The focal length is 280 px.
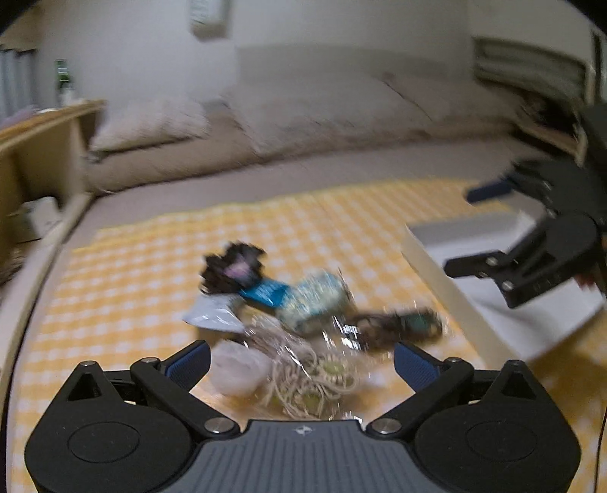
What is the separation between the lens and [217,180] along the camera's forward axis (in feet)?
2.335

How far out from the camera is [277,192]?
0.629m

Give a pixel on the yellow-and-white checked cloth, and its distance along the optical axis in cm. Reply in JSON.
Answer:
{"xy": [151, 265], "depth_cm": 42.2}

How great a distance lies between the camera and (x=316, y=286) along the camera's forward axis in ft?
1.084

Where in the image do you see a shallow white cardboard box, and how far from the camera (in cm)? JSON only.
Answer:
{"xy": [436, 265], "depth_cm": 34.0}

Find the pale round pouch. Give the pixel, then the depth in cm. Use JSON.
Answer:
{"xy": [237, 370], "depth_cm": 23.5}

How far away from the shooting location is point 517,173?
0.634ft

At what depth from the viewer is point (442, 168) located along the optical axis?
2.426 feet

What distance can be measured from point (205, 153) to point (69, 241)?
0.447 meters

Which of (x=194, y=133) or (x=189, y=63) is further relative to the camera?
(x=189, y=63)

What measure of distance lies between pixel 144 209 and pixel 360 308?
0.546 m

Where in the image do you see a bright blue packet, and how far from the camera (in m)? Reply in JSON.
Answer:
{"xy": [263, 294], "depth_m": 0.356}

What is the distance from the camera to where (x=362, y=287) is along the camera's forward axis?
38.7cm

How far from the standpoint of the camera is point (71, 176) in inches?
23.76

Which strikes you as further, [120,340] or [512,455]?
[120,340]

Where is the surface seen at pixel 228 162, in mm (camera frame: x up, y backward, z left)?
(330, -753, 216)

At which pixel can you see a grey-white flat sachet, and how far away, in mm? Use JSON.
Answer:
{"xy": [213, 314], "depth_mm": 303}

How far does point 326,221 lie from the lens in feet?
1.712

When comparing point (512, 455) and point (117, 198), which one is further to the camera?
point (117, 198)

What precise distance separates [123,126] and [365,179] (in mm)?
713

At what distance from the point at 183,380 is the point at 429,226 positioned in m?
0.423

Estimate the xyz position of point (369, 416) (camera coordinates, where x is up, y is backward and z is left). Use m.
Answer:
(-0.132, -0.241, -0.062)
